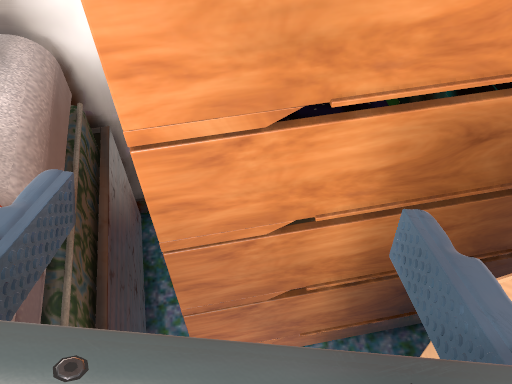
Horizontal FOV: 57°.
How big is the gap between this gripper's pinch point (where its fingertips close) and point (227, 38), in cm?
30.3

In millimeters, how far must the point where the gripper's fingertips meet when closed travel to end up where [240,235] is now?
512

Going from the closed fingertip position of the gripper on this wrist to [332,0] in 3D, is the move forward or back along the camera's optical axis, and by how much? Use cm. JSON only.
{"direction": "forward", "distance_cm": 25.4}

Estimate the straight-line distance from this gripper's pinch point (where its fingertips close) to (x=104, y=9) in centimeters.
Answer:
29.7

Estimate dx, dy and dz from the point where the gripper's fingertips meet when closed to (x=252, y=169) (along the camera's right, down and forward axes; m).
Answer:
(0.002, -0.035, 0.406)

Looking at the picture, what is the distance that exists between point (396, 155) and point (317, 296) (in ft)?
1.21

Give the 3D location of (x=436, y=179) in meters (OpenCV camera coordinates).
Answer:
(0.252, -0.017, 0.658)

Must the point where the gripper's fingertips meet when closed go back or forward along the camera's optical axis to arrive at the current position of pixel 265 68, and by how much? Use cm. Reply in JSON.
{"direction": "forward", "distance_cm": 29.7}

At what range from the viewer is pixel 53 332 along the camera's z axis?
72 millimetres

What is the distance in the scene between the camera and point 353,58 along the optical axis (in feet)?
1.54

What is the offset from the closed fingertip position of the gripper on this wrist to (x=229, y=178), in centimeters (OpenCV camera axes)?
(-2.6, -2.5, 41.1)

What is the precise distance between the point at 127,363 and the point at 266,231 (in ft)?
2.00

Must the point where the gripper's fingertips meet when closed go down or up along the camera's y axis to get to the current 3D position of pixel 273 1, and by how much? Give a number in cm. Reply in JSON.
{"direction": "up", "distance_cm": 17.3}

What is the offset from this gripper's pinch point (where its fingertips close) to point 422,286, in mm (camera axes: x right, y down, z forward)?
(56, 20, -22)

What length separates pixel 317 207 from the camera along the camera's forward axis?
25.82 inches

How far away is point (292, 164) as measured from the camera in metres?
0.58

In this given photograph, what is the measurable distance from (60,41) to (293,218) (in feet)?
2.06

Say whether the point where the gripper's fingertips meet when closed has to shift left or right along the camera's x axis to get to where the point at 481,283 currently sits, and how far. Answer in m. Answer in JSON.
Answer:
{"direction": "right", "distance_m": 0.065}

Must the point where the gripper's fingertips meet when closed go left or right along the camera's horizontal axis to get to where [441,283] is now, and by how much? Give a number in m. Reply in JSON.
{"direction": "right", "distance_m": 0.057}

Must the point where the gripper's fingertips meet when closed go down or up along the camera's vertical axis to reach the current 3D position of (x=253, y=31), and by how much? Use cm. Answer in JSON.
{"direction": "up", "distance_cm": 15.3}
